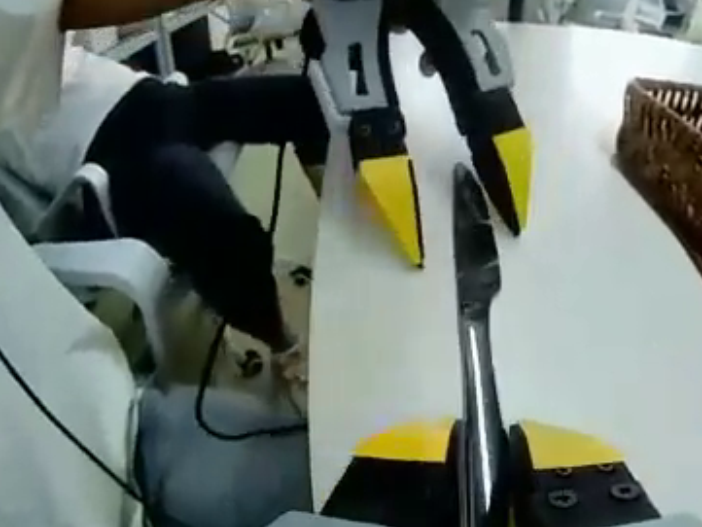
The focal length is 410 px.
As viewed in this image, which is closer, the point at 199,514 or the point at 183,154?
the point at 199,514

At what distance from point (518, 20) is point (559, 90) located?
619mm

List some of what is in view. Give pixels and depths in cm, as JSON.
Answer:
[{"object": "counter", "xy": [592, 298], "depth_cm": 14.9}, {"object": "knife", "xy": [477, 376], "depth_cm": 13.1}]

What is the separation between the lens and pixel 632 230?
0.17m

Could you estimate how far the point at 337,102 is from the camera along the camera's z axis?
169mm

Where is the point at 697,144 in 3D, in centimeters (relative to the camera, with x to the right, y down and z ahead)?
(17.0, -6.1, 14.7)

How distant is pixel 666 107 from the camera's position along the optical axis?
0.549 feet

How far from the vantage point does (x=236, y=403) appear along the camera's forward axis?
1.289 ft

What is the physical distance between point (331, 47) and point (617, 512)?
7.55 inches

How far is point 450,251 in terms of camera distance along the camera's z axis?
7.20 inches

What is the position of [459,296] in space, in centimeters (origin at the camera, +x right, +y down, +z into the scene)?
(4.4, 1.3, 16.2)

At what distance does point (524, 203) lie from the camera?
18.0 cm

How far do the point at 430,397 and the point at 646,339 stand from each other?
0.09 metres

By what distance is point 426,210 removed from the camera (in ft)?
0.69

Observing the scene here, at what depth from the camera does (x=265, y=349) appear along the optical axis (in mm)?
1084

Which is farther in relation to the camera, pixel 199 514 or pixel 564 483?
pixel 199 514

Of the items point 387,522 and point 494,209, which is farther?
point 494,209

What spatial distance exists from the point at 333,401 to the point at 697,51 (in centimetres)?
84.1
